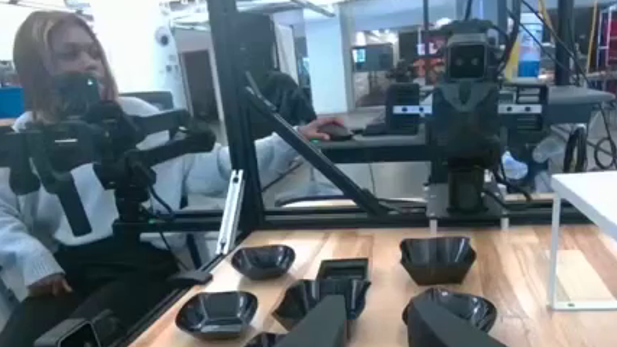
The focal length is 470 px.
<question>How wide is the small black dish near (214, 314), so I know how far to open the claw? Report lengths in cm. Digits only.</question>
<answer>8.2</answer>
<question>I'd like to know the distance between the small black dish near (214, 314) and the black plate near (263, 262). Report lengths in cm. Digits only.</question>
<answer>13.7</answer>
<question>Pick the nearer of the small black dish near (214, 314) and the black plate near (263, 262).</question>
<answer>small black dish</answer>
